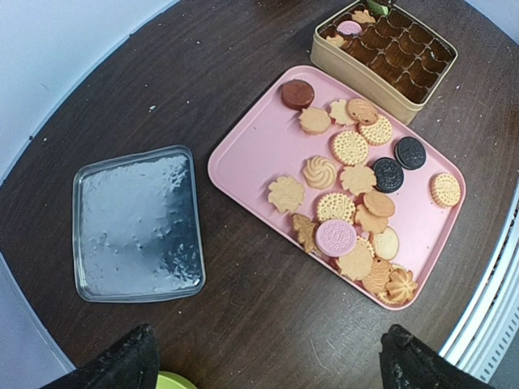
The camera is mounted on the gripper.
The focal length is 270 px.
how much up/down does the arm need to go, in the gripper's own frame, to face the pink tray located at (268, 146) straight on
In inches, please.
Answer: 0.5 inches up.
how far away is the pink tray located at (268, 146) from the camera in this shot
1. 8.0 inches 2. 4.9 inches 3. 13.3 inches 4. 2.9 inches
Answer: 3
